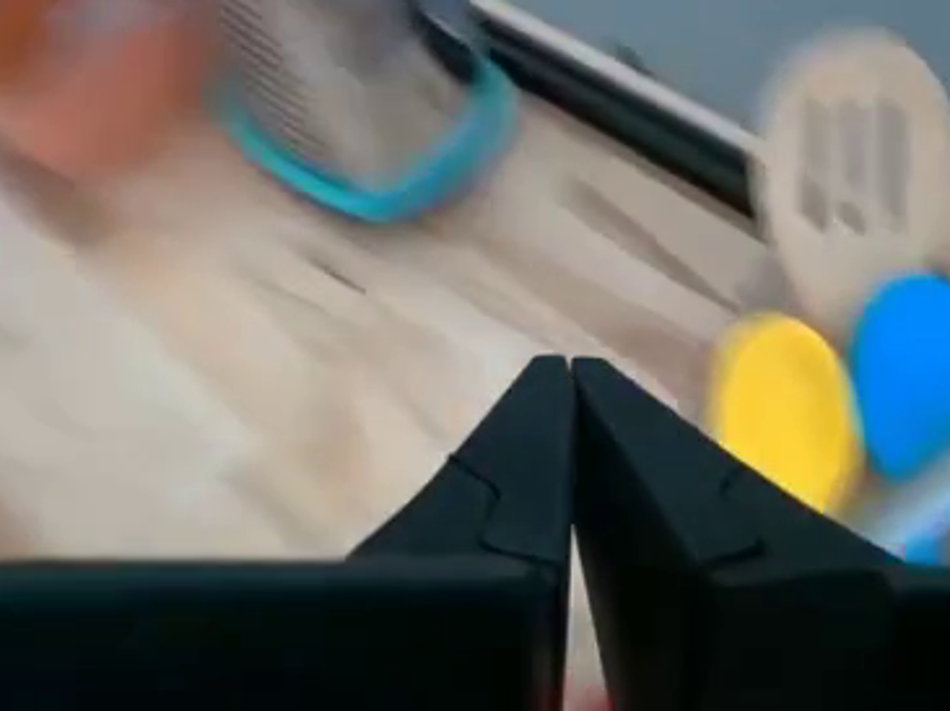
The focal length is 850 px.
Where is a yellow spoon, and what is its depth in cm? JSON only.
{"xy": [782, 398], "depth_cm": 27.0}
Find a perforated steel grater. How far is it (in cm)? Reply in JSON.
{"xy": [367, 102], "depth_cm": 37.4}
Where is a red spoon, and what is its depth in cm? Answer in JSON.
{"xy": [933, 504], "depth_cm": 24.2}
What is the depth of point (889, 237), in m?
0.285
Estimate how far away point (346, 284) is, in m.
0.418
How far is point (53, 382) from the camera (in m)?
0.406
